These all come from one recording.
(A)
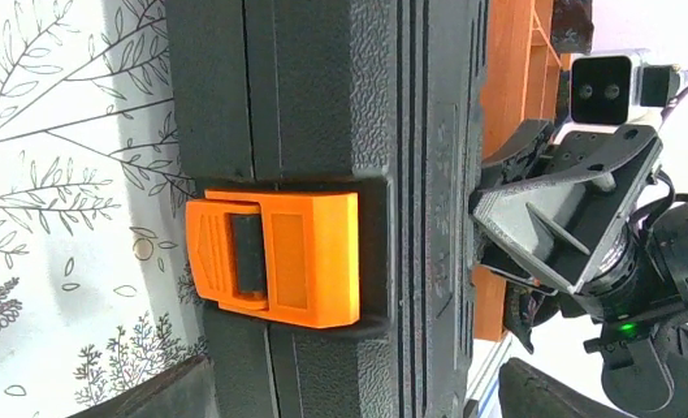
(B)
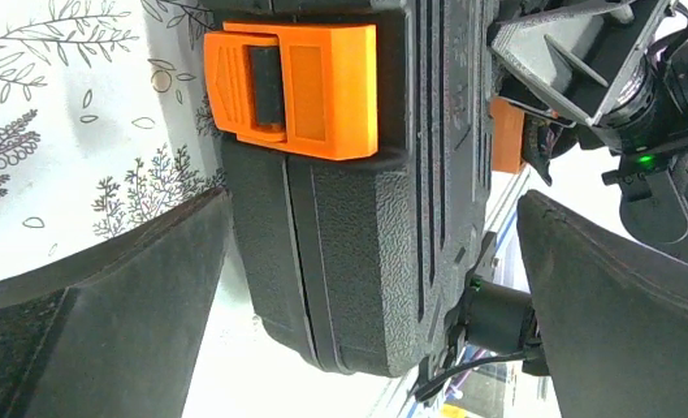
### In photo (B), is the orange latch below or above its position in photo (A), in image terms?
above

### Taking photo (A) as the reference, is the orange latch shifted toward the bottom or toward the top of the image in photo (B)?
toward the top

